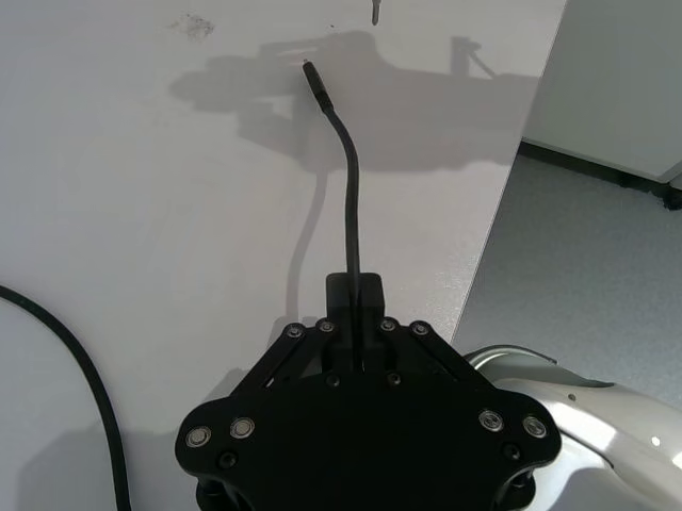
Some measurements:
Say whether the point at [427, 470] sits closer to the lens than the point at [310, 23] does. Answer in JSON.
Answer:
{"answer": true}
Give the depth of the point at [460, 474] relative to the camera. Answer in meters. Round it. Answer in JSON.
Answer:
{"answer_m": 0.10}
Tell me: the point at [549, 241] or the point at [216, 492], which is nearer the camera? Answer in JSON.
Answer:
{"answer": "point at [216, 492]"}
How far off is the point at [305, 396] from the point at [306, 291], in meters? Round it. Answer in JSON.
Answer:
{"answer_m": 0.10}
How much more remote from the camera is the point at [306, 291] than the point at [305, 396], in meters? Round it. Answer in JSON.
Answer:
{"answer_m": 0.10}
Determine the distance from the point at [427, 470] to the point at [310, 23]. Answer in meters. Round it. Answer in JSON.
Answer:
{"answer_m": 0.30}
